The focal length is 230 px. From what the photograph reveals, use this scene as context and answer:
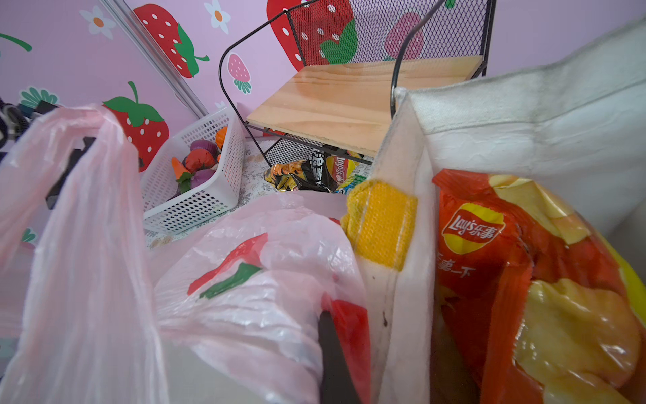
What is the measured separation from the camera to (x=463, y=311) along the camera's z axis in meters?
0.18

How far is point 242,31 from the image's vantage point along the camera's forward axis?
493mm

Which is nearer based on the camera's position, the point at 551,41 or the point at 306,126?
the point at 306,126

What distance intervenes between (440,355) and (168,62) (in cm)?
86.4

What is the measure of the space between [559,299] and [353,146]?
0.16m

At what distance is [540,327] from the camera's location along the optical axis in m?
0.11

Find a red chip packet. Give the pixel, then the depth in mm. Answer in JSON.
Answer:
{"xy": [490, 245], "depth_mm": 148}

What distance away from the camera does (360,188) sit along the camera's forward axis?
112 millimetres

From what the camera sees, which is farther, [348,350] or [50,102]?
[50,102]

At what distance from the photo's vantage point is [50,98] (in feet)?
1.63

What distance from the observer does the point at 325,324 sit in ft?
0.27

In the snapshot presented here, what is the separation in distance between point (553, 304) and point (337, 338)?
0.11m

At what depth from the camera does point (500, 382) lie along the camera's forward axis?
0.10 m

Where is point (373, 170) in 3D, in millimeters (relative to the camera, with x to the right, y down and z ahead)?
(28, -13, 115)

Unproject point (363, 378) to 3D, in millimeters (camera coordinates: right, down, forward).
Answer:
(16, 62, 83)

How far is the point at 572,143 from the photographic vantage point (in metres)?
0.12

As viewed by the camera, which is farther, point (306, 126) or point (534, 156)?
point (306, 126)

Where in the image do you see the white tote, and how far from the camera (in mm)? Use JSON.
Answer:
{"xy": [524, 122], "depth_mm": 122}
